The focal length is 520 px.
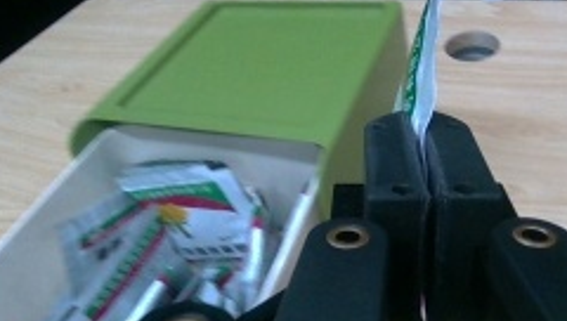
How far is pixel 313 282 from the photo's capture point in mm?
65

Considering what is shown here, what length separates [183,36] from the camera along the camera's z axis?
31.9 centimetres

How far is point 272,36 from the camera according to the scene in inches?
11.73

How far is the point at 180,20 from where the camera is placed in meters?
0.634

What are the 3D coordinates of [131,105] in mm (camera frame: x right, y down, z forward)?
(-78, -29, 280)

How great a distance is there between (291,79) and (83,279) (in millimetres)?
141

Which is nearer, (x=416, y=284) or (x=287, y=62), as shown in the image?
(x=416, y=284)

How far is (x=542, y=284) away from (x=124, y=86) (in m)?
0.264

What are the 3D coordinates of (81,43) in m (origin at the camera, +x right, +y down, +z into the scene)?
(-0.241, -0.143, 0.656)

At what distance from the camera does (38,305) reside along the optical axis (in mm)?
263

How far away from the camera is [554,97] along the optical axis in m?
0.372

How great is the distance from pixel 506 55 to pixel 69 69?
0.473 m

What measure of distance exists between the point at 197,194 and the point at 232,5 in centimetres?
13.7

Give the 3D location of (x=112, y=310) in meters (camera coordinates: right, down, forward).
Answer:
(-0.086, 0.077, 0.283)

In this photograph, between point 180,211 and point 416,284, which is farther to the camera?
point 180,211

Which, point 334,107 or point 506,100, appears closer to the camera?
point 334,107

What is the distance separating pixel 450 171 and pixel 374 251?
0.022 metres

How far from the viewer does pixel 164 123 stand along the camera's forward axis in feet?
0.831

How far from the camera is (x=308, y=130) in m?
0.222

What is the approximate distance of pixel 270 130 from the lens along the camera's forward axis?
0.228 meters

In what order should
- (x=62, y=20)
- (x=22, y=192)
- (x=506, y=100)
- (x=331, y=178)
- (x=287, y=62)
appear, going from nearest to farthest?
(x=331, y=178)
(x=287, y=62)
(x=506, y=100)
(x=22, y=192)
(x=62, y=20)

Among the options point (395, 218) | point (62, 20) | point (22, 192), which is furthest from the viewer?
point (62, 20)

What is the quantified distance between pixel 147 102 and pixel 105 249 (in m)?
0.077
